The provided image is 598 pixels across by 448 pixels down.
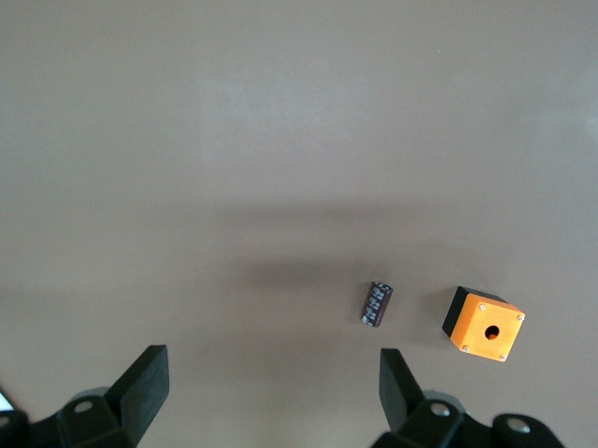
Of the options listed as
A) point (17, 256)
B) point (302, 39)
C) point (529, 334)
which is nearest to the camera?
point (302, 39)

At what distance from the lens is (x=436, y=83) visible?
0.49 meters

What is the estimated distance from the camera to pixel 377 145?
0.51 m

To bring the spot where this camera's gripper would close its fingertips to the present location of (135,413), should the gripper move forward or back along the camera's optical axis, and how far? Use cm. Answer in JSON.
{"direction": "back", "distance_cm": 4.3}

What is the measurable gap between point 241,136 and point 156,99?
0.12 meters

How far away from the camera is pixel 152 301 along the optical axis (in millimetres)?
546

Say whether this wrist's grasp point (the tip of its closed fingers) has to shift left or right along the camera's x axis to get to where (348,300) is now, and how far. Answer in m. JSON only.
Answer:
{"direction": "right", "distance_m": 0.084}

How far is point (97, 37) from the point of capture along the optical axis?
1.548 feet

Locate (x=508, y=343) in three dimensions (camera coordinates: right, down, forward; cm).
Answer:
(29.4, 16.7, 50.8)

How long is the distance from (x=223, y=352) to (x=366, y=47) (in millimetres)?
493

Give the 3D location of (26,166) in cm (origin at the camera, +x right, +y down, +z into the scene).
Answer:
(-38.5, -8.3, 50.2)

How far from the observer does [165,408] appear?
1.913ft

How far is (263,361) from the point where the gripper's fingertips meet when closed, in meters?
0.44

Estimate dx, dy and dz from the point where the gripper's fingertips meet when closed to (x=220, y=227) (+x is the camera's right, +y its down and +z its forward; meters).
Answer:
(-0.107, -0.057, 0.362)

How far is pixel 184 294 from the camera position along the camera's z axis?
545 millimetres

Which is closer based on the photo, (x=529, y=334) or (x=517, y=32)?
(x=517, y=32)

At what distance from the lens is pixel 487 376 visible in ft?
1.92

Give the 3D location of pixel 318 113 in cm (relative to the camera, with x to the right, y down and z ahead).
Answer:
(2.3, -15.5, 49.8)

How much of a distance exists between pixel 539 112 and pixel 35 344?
82.5 cm

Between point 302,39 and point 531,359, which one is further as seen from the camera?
point 531,359

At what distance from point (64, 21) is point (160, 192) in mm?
250

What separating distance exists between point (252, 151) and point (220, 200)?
0.08m

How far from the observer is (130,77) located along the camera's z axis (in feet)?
1.58

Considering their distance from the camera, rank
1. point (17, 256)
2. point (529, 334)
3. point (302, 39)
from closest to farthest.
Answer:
point (302, 39) → point (17, 256) → point (529, 334)

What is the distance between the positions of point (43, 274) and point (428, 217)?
577mm

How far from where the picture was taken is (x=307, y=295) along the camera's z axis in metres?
0.55

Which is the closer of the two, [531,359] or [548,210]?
[548,210]
